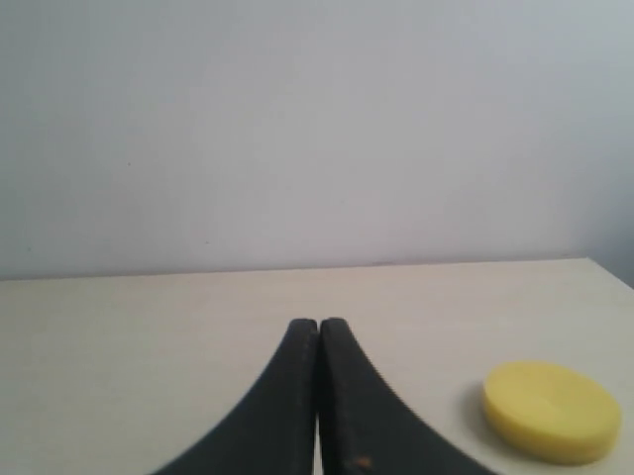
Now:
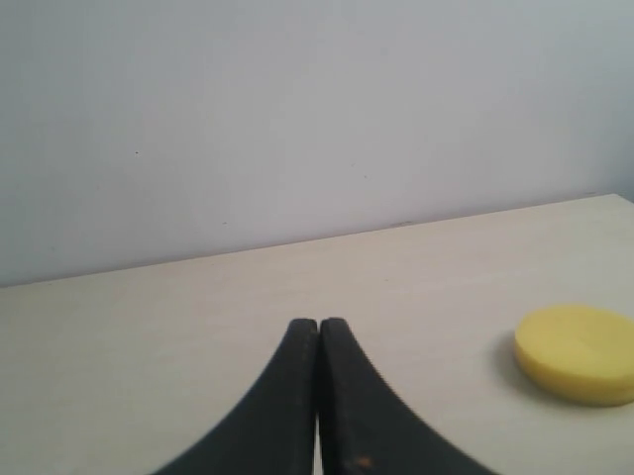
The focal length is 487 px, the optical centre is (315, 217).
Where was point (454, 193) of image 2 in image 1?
[437, 239]
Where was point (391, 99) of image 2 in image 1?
[386, 142]
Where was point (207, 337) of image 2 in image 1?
[178, 355]
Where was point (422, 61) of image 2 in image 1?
[419, 110]
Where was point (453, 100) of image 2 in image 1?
[445, 150]
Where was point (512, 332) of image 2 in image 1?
[481, 383]
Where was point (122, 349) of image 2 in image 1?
[90, 357]
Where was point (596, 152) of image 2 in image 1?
[576, 216]
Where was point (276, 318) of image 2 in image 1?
[250, 342]
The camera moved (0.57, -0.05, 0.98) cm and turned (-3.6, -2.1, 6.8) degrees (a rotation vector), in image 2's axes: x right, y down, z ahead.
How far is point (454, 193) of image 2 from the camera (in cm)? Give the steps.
In image 1: (437, 239)
Lens distortion: small
With the camera's turn undone = (437, 239) rotated by (3.6, 2.1, -6.8) degrees = (456, 193)
Parallax in x = 456 - 454 = 2 px, too small to triangulate
Depth ~ 73.2 cm
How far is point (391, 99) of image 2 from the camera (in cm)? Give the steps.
In image 1: (386, 142)
Lens distortion: small
With the camera's turn undone = (386, 142) rotated by (3.6, 2.1, -6.8) degrees = (394, 101)
Parallax in x = 394 - 391 = 3 px, too small to triangulate
Depth ~ 66.6 cm
